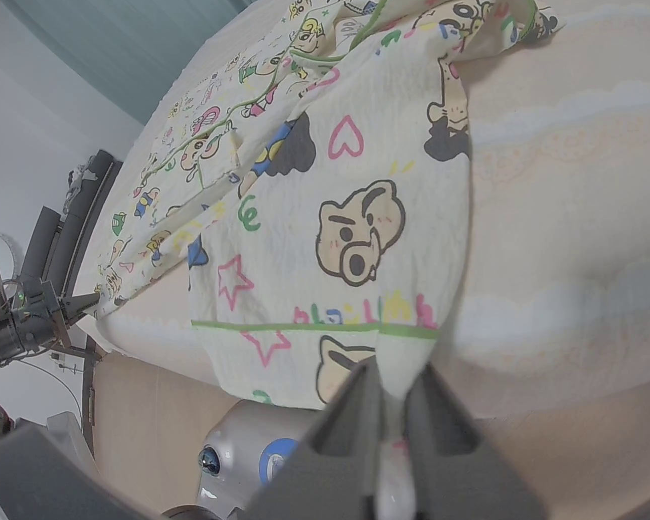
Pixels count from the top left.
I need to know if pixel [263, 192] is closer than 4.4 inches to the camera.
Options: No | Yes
No

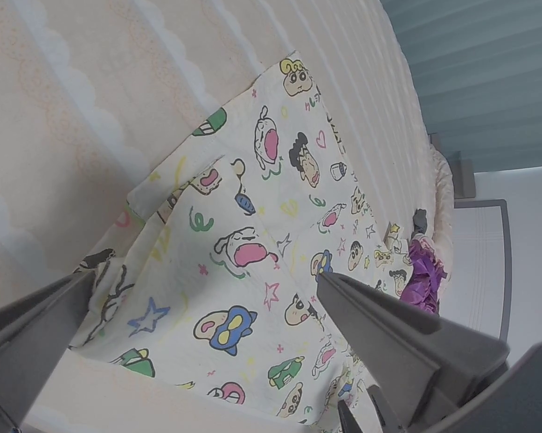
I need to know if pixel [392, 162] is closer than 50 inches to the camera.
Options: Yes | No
Yes

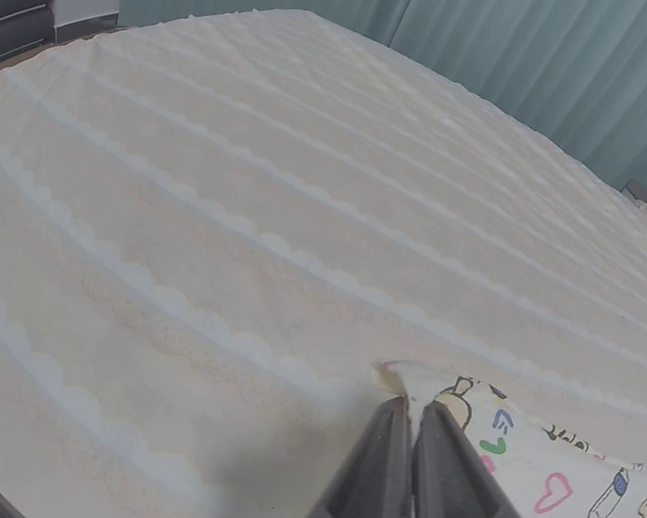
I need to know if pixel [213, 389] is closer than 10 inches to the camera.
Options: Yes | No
Yes

